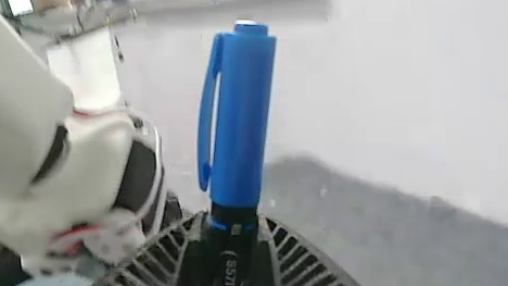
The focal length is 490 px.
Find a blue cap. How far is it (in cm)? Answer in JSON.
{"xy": [243, 52], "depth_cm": 10.5}
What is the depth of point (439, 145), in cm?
52.7
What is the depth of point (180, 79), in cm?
98.0
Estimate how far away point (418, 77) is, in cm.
52.4
